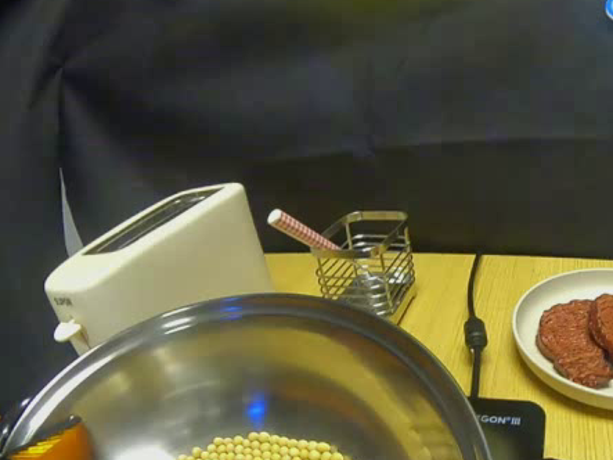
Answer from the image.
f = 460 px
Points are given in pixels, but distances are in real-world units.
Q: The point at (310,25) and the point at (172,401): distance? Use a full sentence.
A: The vector from the point at (310,25) to the point at (172,401) has a length of 0.488 m.
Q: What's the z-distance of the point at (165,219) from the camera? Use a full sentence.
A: From the lens, the point at (165,219) is about 0.362 m away.
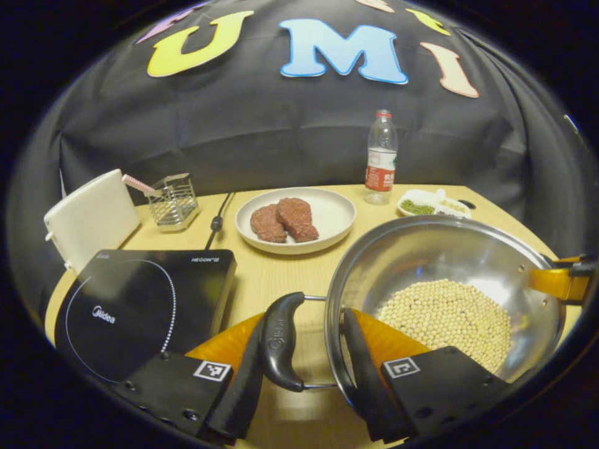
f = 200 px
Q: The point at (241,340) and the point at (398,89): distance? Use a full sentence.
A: The vector from the point at (241,340) to the point at (398,89) has a length of 0.606 m.
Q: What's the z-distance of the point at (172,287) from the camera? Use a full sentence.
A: From the lens, the point at (172,287) is about 0.160 m away.
